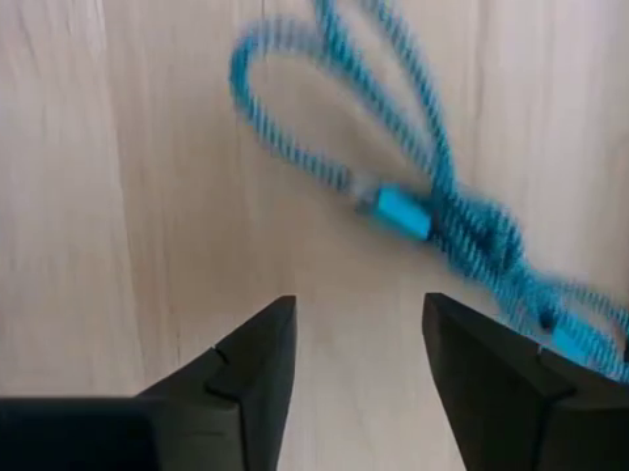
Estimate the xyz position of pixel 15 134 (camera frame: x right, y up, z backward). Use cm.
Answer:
(-6.8, 2.3, -9.6)

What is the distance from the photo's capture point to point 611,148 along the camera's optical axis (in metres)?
0.128

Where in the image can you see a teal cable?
[421, 208]

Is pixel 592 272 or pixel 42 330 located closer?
pixel 42 330

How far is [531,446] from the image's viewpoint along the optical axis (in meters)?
0.061

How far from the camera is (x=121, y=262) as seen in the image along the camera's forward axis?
10.6 cm

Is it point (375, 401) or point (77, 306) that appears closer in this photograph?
point (77, 306)

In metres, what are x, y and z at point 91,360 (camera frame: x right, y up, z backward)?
(-0.058, -0.032, -0.109)

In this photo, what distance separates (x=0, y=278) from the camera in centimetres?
10.1

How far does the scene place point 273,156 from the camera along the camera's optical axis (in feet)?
0.356

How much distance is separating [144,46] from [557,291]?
0.136 metres

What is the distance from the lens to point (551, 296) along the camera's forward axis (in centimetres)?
13.1

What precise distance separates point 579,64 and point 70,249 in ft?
0.483

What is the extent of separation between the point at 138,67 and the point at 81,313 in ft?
0.203

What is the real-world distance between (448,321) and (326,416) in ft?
0.190

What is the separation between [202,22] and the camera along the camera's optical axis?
0.326 ft

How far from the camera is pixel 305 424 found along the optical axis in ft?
0.409
